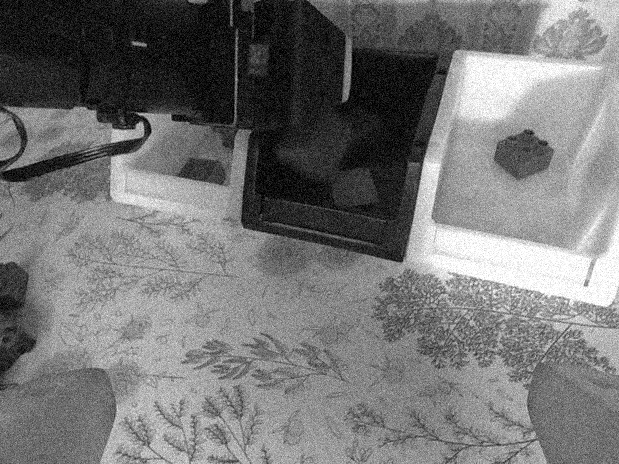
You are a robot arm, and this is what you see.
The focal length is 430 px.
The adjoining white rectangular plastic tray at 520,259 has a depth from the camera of 25.5 cm.
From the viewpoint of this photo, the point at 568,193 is 32.9 cm away.
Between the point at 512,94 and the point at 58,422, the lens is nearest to the point at 58,422.
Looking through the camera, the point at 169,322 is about 30.1 cm away.
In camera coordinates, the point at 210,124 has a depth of 21.7 cm.
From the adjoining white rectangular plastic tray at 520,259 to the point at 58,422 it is 24.9 cm.
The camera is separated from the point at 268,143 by 30.7 cm.
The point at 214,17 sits 20.0 cm from the camera.
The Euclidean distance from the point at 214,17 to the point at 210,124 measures 5.0 cm.
